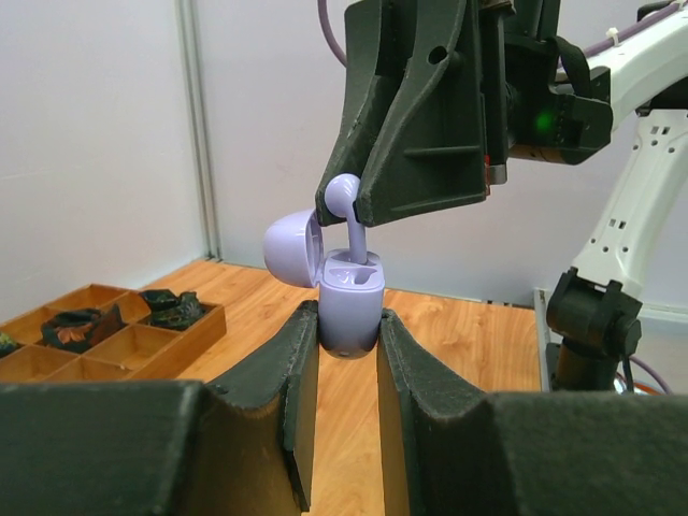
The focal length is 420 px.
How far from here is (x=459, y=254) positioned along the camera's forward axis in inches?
32.81

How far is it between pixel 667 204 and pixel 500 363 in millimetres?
425

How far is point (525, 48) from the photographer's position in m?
0.257

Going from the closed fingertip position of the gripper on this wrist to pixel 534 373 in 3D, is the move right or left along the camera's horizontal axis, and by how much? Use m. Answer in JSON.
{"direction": "right", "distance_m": 0.045}

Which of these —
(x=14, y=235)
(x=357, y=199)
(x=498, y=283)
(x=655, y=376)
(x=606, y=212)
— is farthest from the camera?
(x=498, y=283)

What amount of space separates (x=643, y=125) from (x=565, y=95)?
0.243 meters

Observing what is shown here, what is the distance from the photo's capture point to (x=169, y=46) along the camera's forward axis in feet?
2.709

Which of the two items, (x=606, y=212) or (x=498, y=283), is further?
(x=498, y=283)

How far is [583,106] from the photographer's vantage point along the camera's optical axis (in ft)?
0.903

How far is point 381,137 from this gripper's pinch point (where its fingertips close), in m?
0.067

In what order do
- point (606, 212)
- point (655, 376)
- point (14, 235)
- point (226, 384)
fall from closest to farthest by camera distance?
point (226, 384) → point (606, 212) → point (655, 376) → point (14, 235)

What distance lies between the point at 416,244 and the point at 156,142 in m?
0.559

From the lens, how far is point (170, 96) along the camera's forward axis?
84.6 centimetres

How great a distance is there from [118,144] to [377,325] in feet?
2.582

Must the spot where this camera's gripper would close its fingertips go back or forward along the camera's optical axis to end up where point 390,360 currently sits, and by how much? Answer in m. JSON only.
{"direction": "back", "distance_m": 0.055}

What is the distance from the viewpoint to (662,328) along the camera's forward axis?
2.214 feet

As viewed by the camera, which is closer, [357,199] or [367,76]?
[357,199]

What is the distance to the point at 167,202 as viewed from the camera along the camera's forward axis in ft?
2.884

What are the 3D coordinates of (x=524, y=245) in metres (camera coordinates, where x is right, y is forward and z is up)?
(0.325, 0.784, 0.030)

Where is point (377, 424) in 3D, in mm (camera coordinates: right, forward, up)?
(30, 465, -180)

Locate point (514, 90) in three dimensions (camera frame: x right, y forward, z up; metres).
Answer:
(0.107, 0.273, 0.112)

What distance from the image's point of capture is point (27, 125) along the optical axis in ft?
1.965

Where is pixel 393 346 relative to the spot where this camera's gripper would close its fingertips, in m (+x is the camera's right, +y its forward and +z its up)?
(0.011, -0.045, -0.002)

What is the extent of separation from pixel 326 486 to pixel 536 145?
342 millimetres

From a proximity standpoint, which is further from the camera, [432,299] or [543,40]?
[432,299]

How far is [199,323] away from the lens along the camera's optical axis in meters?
0.129

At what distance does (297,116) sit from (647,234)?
0.647m
